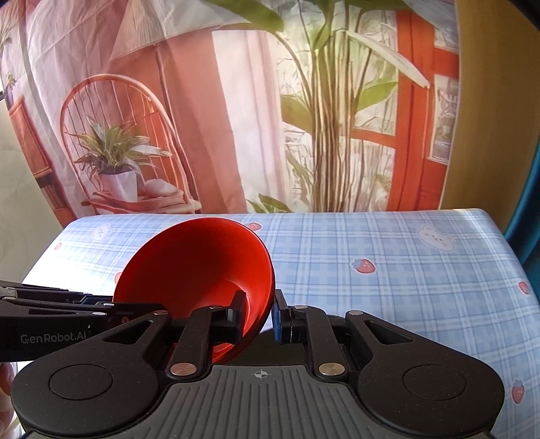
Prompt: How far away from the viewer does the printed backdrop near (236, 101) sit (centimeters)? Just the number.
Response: 38.8

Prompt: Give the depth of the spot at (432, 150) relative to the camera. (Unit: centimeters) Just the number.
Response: 34.0

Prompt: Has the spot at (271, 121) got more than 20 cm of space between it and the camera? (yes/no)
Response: Yes

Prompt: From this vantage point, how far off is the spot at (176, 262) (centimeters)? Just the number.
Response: 19.2

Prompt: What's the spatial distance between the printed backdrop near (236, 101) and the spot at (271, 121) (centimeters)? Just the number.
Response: 7.0

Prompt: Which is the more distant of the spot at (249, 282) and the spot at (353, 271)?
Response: spot at (353, 271)

